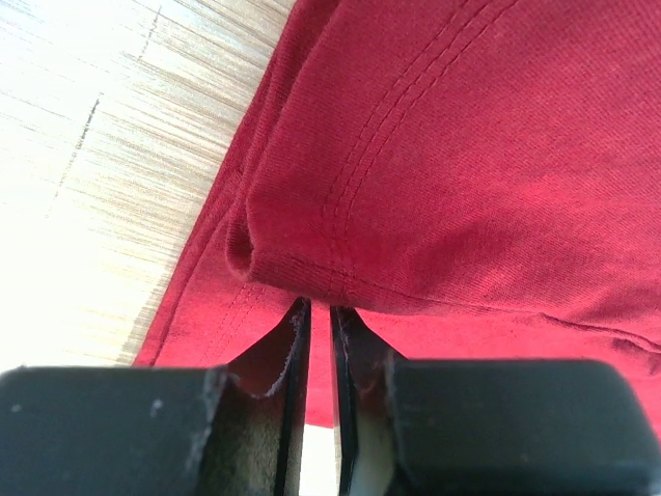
Input: Can you see the crimson t-shirt? (Y/N)
Output: Y
Input: Given point (639, 288) and point (173, 440), return the one closer to the camera.
Output: Point (173, 440)
